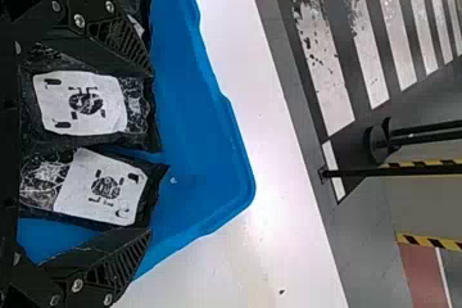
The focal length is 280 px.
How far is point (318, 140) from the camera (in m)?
1.802
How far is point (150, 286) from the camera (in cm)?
29.8
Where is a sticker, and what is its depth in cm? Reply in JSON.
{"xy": [80, 95], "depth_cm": 23.0}
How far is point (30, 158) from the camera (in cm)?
21.0
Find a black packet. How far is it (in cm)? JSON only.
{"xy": [104, 185], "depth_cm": 24.4}
